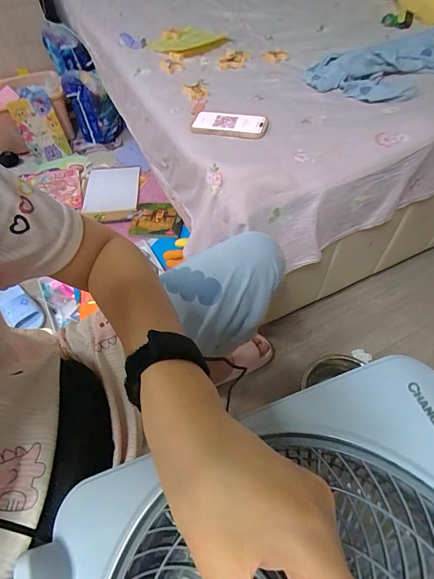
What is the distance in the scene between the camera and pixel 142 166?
140.7 centimetres

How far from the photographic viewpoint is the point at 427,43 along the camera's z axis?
0.874 m

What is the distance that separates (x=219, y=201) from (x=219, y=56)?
0.566m

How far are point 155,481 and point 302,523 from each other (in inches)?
6.56

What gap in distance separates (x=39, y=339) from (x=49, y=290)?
27.57 inches

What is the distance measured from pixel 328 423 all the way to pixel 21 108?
1.738 metres

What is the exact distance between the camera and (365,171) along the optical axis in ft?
2.094

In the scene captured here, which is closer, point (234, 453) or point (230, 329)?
point (234, 453)

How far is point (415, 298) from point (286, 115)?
0.668m

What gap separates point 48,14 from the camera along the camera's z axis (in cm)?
157.1

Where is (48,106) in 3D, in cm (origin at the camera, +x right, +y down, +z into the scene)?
(-74.2, -80.5, 145.4)

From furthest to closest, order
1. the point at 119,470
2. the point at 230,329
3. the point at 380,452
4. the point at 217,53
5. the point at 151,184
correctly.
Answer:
the point at 151,184, the point at 217,53, the point at 230,329, the point at 119,470, the point at 380,452

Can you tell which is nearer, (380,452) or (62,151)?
(380,452)

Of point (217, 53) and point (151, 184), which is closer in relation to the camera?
point (217, 53)

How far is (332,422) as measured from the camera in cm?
25.6

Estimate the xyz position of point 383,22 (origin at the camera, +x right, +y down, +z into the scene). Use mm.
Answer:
(536, -859, 1064)

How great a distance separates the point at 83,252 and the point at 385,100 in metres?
0.779

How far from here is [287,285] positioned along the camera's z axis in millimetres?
834

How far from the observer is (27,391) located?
1.069ft

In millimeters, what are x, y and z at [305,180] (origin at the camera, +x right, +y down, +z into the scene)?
(167, -207, 626)

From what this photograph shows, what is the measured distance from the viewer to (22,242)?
10.79 inches

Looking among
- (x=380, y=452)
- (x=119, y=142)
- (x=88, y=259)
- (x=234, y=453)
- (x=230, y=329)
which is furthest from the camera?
(x=119, y=142)

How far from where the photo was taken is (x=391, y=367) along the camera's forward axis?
0.865ft
